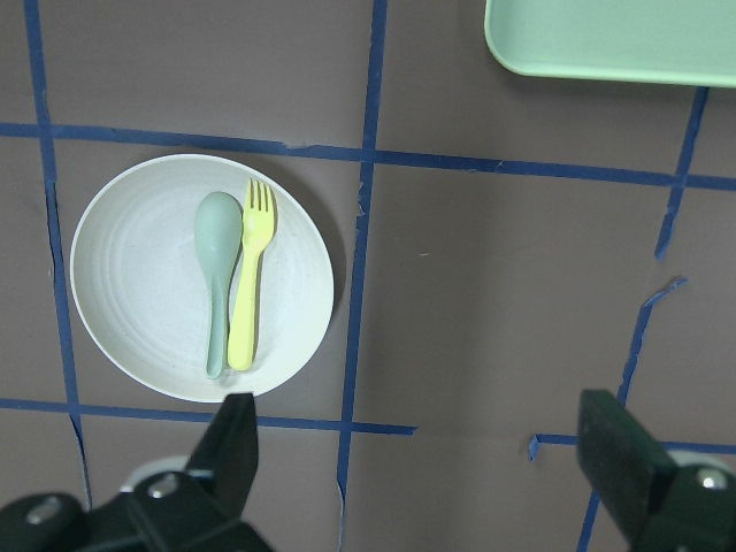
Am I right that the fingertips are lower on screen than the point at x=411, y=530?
no
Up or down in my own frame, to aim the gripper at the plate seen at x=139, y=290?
down
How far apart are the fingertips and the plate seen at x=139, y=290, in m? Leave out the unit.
0.340
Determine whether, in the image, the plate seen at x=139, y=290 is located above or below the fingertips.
above
